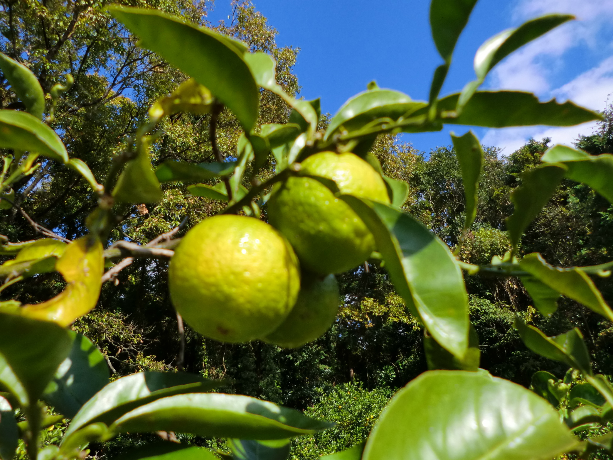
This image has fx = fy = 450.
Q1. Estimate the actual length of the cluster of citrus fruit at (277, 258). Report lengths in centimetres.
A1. 12.8cm

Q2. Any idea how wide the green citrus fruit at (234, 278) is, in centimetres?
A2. 6.6cm

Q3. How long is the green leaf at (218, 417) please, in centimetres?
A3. 10.2cm

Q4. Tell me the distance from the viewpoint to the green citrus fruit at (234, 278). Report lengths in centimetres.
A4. 22.0cm

